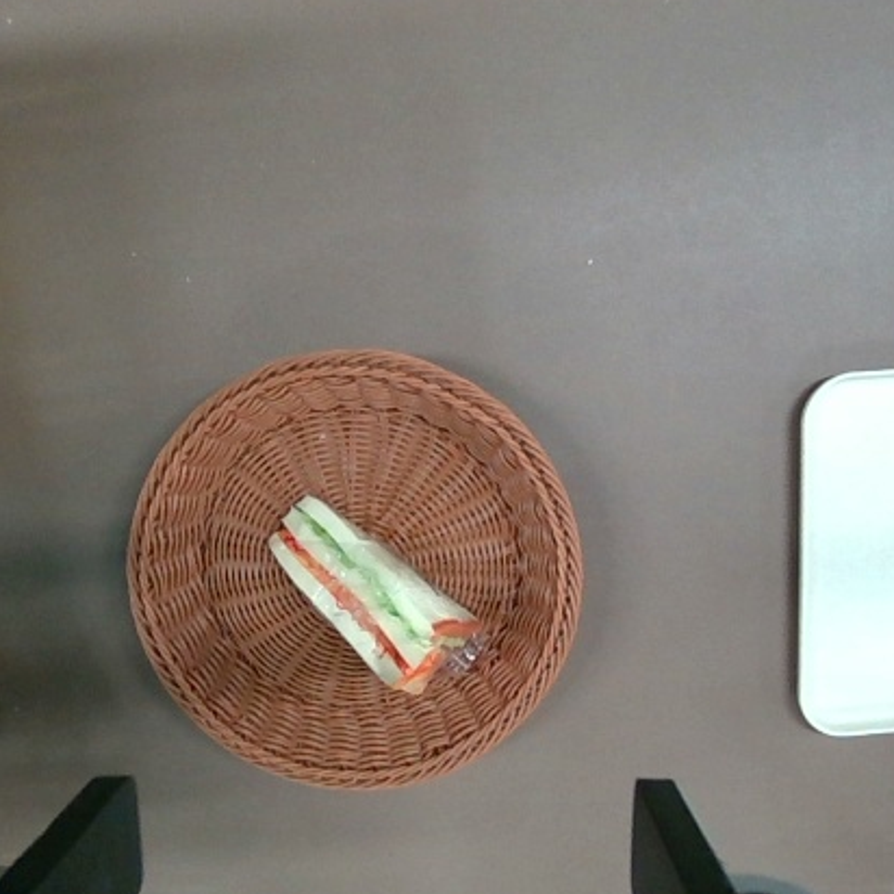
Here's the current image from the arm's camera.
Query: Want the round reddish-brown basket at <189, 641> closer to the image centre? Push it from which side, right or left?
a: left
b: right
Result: a
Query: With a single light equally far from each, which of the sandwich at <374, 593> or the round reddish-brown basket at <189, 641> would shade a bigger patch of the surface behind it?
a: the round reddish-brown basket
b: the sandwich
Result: a
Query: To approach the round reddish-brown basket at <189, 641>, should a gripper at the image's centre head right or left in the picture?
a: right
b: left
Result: b
